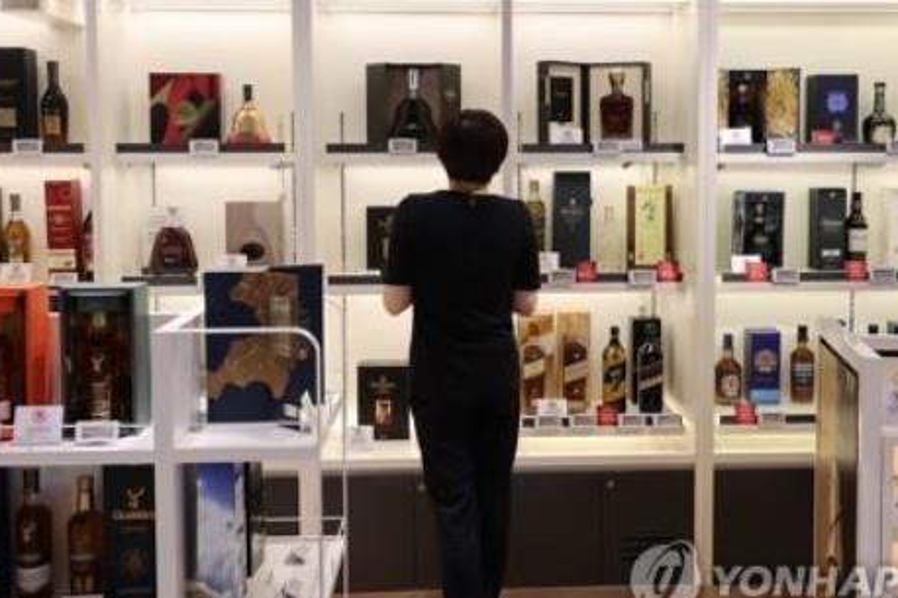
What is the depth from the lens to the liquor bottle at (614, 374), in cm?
475.4
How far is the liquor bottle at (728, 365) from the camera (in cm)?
480.9
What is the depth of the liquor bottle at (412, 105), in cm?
459.4
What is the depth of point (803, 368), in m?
4.83
